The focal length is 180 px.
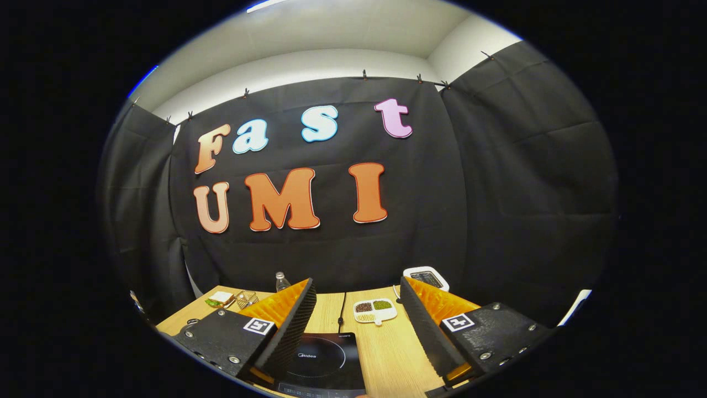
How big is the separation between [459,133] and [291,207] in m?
1.041

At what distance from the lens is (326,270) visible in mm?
759

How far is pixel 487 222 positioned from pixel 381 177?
60.9cm

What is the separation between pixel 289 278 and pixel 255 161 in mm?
671

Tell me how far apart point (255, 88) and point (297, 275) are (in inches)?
54.14

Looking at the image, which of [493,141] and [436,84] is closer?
[493,141]

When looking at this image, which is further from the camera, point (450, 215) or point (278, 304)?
point (450, 215)

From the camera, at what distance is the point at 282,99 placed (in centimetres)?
78.6

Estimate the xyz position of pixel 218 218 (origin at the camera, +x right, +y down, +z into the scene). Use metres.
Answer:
(-0.710, 0.091, 0.718)

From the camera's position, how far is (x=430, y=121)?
846 millimetres

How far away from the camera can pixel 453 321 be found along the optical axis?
0.060 metres

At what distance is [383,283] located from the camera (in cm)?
77.7

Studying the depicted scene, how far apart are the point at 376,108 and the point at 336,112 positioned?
8.75 inches

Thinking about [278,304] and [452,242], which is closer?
[278,304]

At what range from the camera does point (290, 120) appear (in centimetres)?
78.2

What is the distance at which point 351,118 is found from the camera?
808 millimetres

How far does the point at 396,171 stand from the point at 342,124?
1.245 ft

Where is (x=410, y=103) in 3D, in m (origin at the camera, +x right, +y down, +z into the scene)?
(0.327, -0.664, 0.848)

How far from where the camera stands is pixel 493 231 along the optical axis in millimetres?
662

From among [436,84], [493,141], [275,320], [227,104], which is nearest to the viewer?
[275,320]

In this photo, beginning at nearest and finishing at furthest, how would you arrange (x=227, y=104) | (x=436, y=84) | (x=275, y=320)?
(x=275, y=320) < (x=227, y=104) < (x=436, y=84)

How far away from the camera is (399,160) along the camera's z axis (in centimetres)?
81.2

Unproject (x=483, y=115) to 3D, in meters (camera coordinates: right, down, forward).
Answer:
(0.707, -0.546, 0.652)
